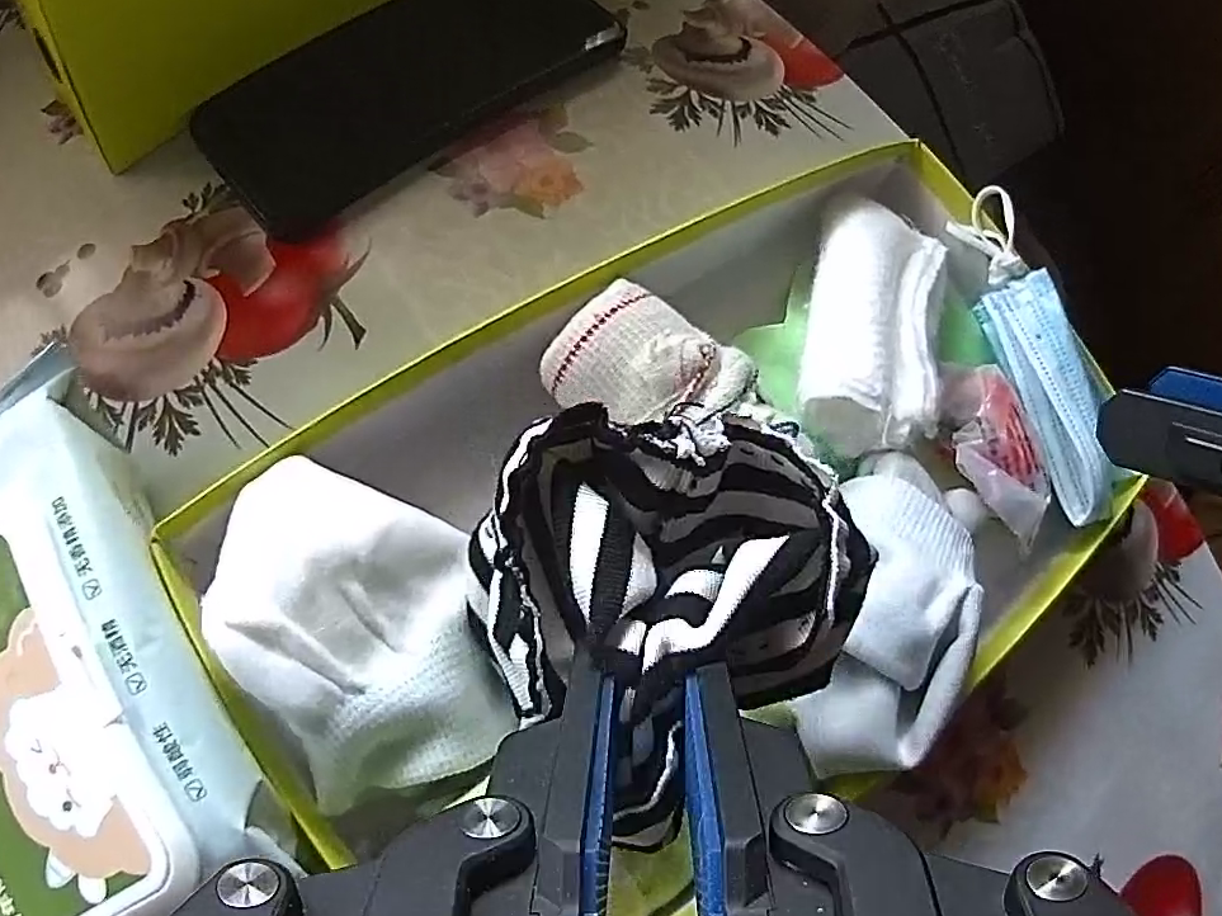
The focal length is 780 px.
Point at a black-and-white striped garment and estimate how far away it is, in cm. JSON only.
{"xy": [669, 544], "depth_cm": 11.8}
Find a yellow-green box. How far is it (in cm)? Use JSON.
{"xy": [154, 18], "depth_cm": 18.4}
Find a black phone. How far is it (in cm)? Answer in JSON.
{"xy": [373, 98], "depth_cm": 24.5}
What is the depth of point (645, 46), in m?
0.292
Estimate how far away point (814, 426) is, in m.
0.214
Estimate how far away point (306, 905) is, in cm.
6.9
